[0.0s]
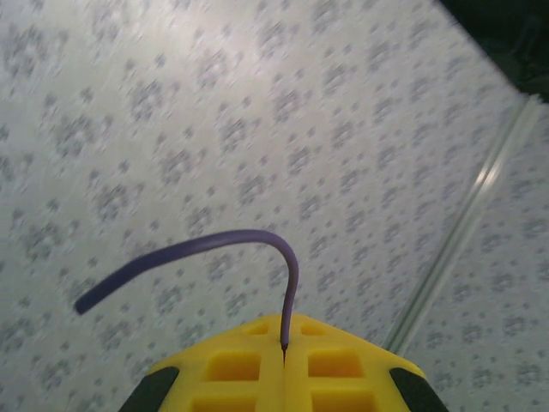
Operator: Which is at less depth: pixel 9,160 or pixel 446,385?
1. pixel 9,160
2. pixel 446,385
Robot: 1
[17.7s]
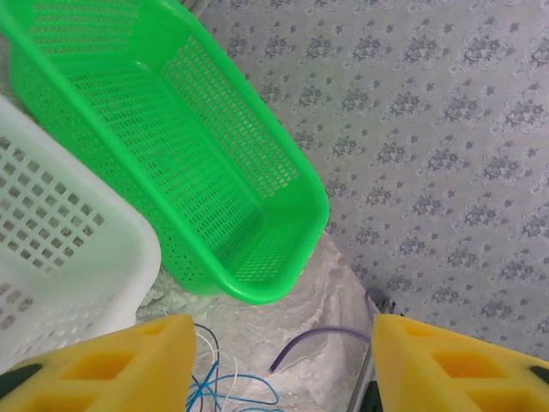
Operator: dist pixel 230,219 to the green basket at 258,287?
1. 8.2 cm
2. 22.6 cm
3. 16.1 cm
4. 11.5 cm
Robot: 3
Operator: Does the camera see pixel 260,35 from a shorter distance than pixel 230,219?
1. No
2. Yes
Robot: 1
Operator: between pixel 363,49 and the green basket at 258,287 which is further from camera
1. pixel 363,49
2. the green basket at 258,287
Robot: 1
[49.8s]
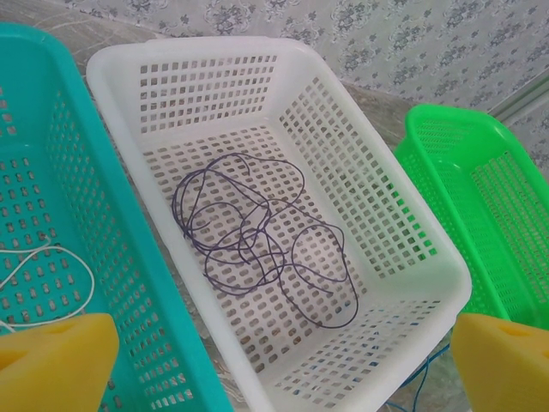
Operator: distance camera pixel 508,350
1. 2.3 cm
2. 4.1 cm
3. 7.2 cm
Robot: 3
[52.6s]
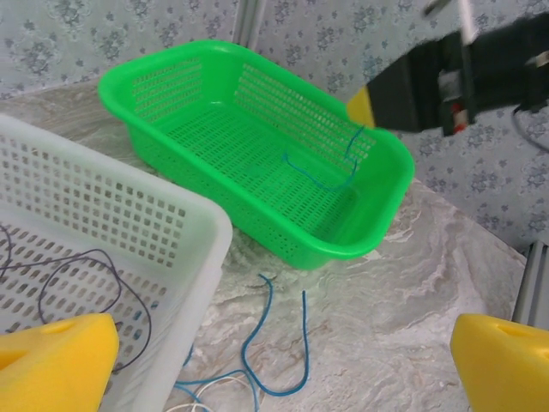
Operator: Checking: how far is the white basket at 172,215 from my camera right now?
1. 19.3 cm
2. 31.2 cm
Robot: 2
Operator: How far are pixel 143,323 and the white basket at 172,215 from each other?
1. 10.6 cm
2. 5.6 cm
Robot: 1
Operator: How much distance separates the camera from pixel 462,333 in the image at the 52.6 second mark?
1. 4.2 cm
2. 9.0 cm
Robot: 2
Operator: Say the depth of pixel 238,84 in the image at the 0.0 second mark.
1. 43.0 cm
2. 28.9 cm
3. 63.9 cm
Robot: 1
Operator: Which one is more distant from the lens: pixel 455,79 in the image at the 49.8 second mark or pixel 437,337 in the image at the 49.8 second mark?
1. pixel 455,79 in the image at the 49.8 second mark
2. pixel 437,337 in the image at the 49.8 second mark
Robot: 1
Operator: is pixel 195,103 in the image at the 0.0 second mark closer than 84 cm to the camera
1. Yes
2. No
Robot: 1
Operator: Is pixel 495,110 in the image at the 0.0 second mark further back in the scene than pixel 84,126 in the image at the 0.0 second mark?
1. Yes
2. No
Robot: 1
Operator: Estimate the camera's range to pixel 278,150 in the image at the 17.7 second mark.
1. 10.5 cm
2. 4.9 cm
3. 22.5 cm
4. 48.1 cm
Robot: 4
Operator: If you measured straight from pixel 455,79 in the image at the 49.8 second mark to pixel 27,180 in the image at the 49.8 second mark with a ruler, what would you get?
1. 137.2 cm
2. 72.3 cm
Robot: 2
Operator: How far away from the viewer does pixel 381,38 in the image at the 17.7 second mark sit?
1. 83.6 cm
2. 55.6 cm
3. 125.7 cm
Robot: 2
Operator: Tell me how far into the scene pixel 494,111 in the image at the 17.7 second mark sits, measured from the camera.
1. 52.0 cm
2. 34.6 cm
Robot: 1
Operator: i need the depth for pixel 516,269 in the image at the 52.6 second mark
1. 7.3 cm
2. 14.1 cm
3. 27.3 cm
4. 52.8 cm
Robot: 4
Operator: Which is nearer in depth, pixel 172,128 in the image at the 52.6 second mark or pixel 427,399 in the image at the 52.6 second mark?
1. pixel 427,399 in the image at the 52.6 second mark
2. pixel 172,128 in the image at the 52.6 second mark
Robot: 1
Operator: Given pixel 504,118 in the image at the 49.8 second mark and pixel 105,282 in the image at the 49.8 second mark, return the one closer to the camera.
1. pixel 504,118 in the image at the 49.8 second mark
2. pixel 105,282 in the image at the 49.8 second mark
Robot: 2
